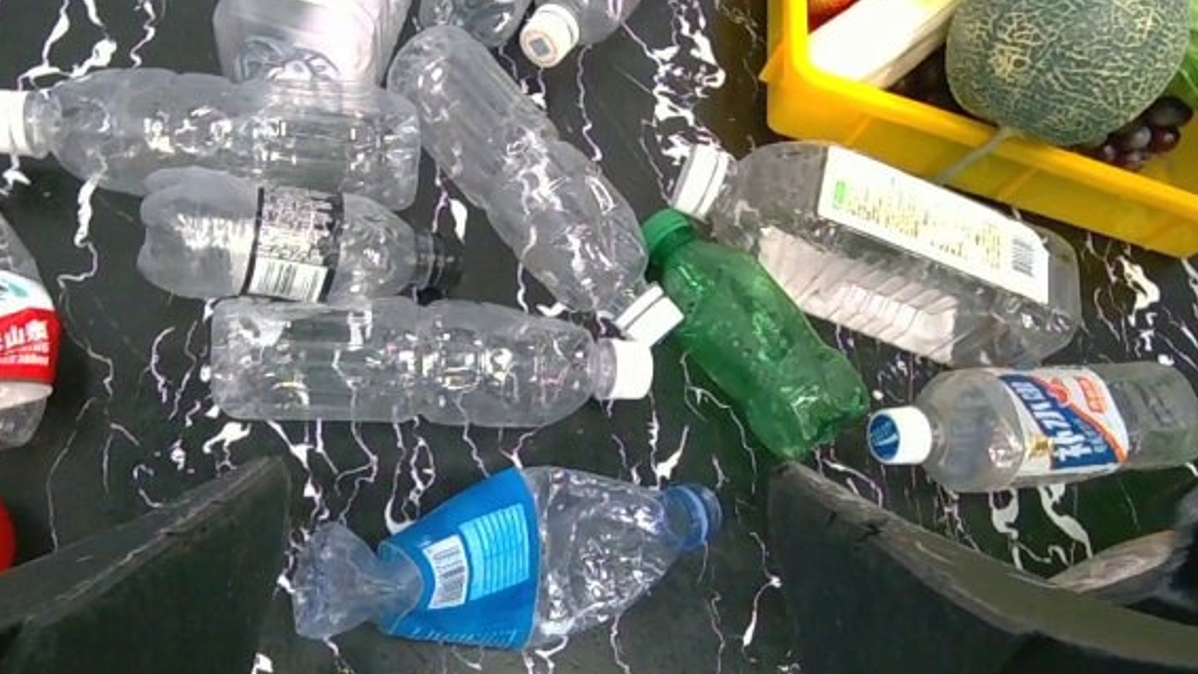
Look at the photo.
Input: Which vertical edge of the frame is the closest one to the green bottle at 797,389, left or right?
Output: right
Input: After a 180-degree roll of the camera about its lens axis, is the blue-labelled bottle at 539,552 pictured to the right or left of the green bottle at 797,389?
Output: right
